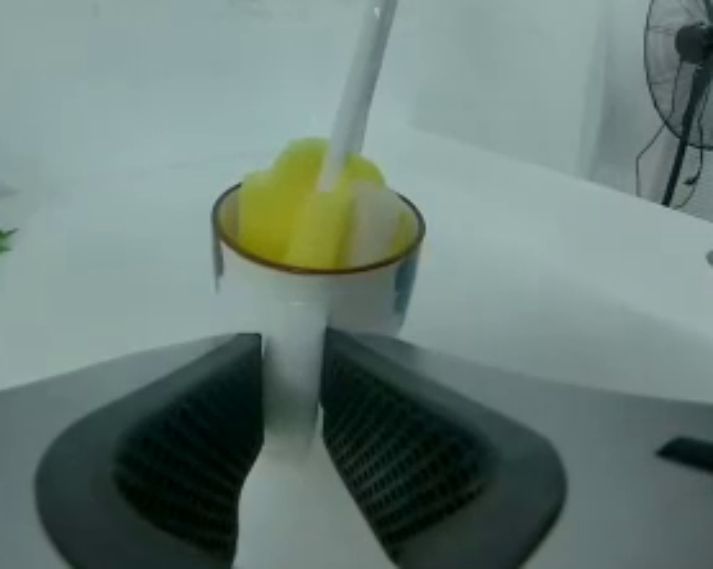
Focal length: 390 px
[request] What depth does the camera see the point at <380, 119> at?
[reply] approx. 579 millimeters
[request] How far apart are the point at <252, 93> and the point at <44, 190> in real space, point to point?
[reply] approx. 263 millimeters
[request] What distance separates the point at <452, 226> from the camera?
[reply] approx. 375 millimeters
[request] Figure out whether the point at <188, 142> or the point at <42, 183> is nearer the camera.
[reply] the point at <42, 183>
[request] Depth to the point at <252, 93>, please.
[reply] approx. 409 millimeters
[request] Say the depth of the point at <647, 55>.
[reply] approx. 1432 millimeters
